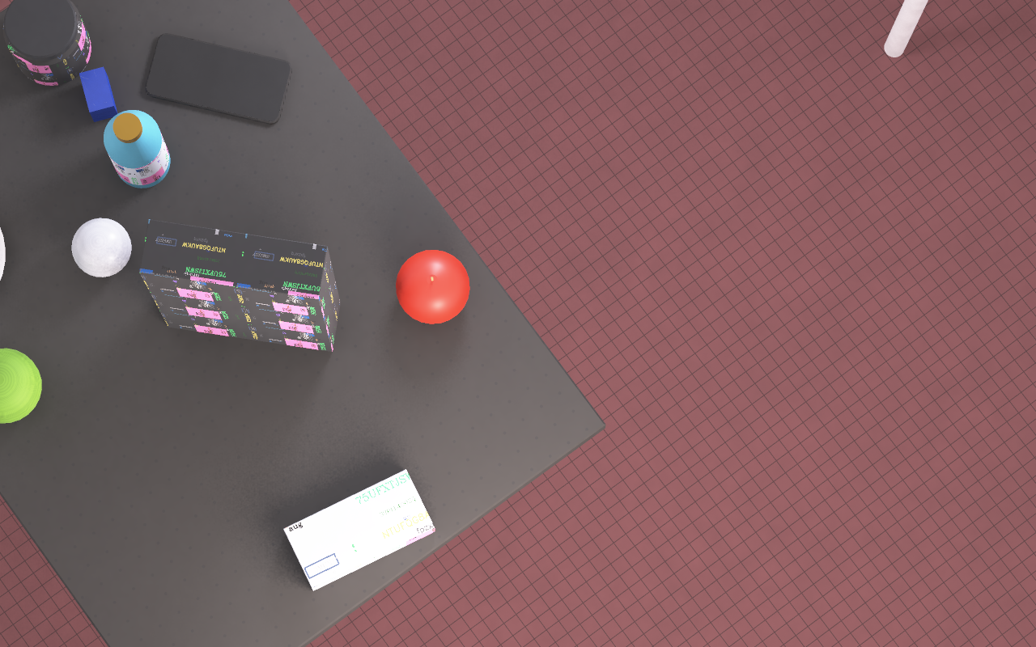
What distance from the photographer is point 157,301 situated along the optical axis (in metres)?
3.247

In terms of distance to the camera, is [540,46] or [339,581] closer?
[339,581]

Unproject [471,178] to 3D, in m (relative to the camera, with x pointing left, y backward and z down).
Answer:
(0.063, -4.221, -0.198)

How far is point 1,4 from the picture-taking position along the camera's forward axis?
426.0cm

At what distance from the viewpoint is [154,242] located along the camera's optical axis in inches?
122.46

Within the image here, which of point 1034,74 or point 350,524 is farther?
point 1034,74

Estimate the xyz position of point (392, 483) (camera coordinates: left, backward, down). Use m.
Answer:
(0.135, -3.324, 0.172)

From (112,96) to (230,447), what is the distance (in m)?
0.411

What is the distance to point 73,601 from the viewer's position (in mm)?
4105

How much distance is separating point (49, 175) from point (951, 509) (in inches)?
54.11

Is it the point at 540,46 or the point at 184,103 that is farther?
the point at 540,46

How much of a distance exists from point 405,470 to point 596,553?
842 mm

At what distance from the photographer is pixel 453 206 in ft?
13.822

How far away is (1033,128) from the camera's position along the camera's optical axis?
13.919 ft

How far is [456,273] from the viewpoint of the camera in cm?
333.9

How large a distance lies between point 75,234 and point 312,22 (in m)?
0.973

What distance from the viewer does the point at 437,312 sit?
3338 mm
